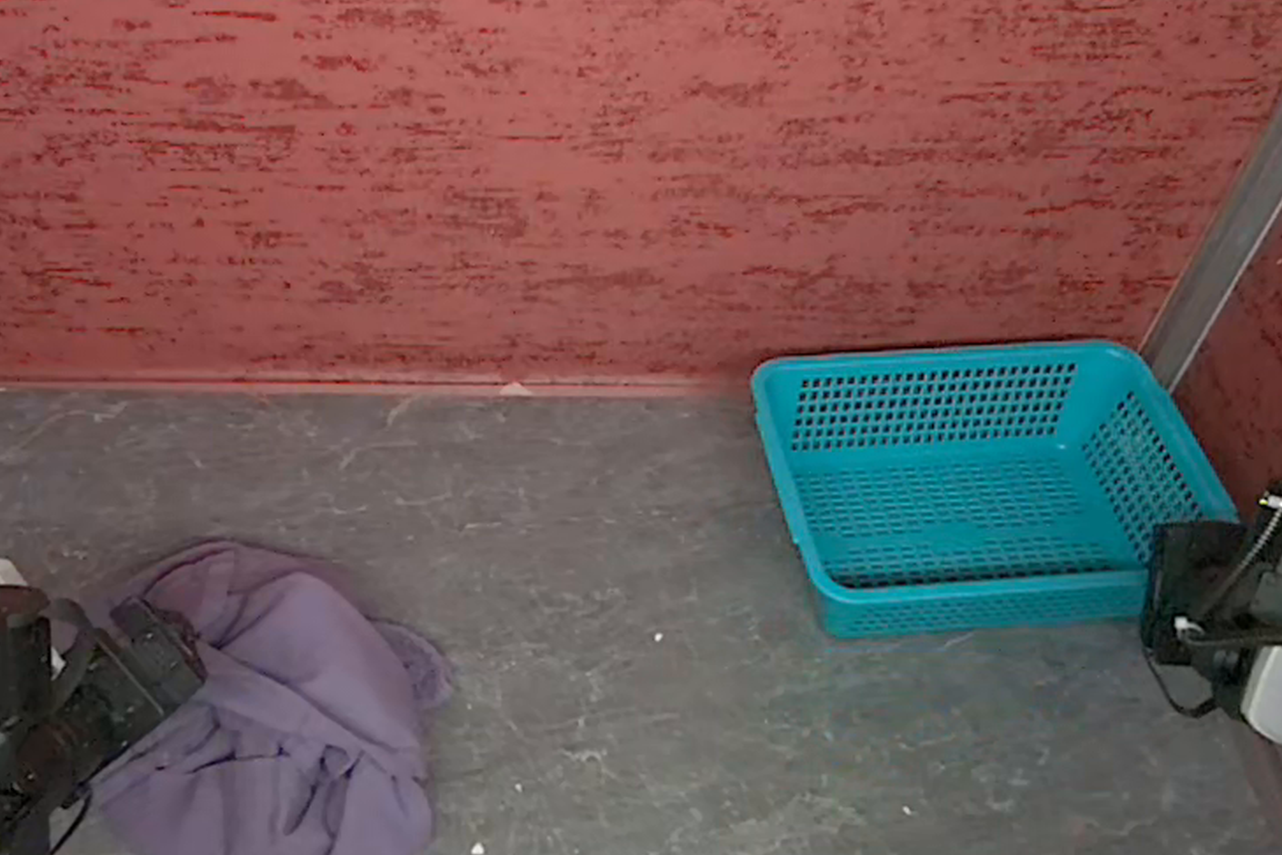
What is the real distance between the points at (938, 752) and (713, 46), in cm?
57.6
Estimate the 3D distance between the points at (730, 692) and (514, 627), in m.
0.185
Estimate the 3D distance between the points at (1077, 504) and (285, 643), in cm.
72.1
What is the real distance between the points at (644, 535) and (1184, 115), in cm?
55.8
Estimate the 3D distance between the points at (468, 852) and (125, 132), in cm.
63.7
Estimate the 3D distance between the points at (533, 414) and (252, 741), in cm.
45.1
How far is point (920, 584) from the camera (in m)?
0.971
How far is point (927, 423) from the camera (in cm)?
117.3
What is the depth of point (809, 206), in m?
1.104
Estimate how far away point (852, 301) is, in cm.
118.2
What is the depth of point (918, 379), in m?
1.130
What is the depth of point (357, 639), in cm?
93.9
